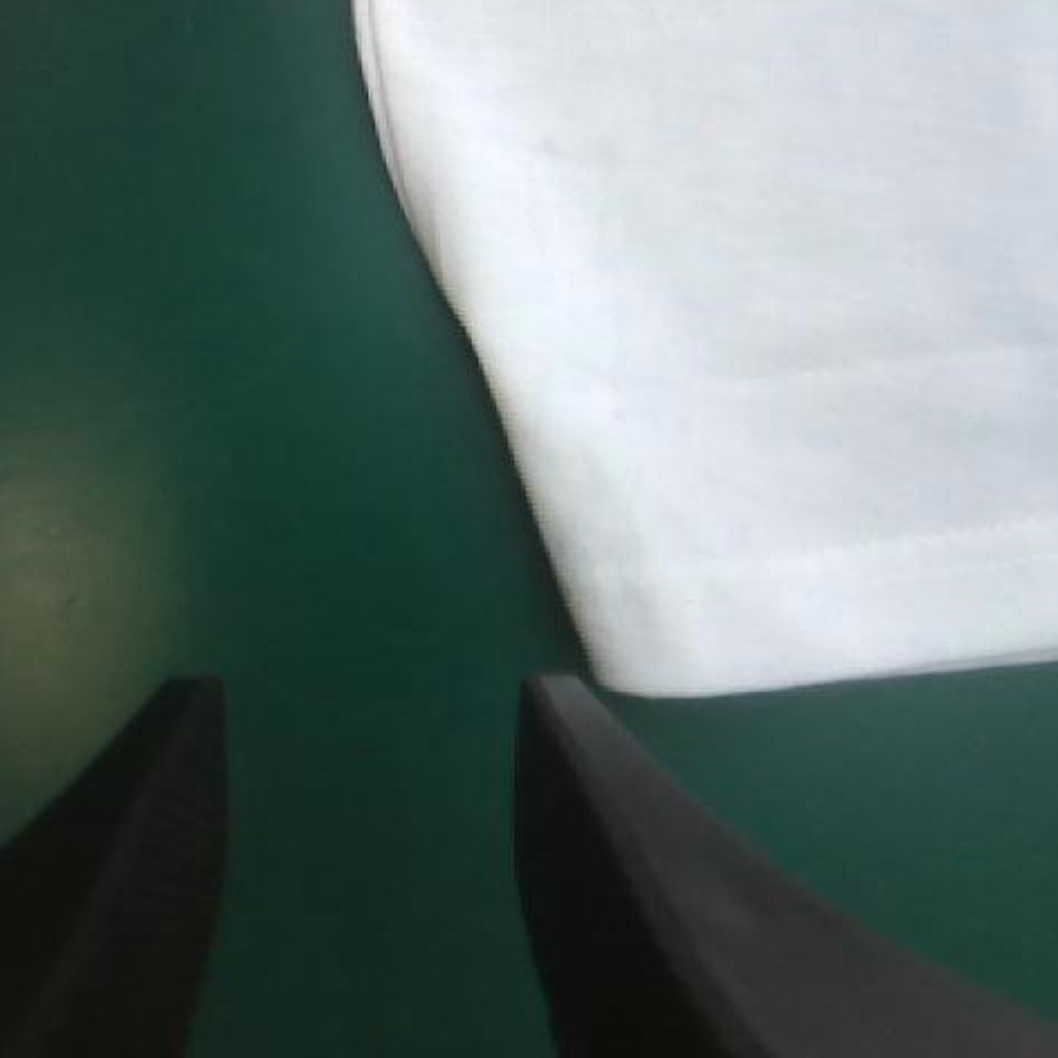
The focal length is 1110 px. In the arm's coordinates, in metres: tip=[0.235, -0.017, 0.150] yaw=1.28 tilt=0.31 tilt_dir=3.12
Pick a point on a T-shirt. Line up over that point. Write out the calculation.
T-shirt: pixel (735, 317)
Where the gripper would land: (410, 618)
Error right in the image ~ 0.055 m
Error up in the image ~ 0.050 m
Image right, in the arm's axes = (cos(yaw), sin(yaw)) = (cos(1.28), sin(1.28)) = (0.287, 0.958)
Image up, in the arm's axes = (-sin(yaw), cos(yaw)) = (-0.958, 0.287)
Move = error right * image right + error up * image up = 0.055 * (0.287, 0.958) + 0.050 * (-0.958, 0.287) = (-0.032, 0.067) m
New position = tip + move = (0.235, -0.017) + (-0.032, 0.067) = (0.203, 0.050) m
Distance to move = sqrt((-0.032)**2 + 0.067**2) = 0.074 m
Lined up before moving (within 0.02 m)? 0.074 >= 0.02, so no
